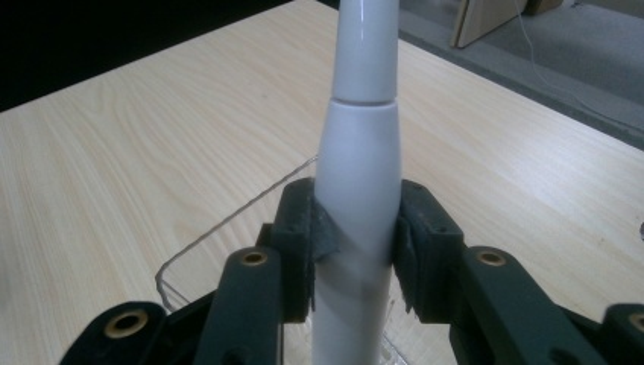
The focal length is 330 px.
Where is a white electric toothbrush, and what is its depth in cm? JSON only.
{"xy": [359, 161], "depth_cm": 8.3}
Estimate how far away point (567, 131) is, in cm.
31.5
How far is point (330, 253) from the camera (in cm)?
8.8
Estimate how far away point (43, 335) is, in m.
0.219
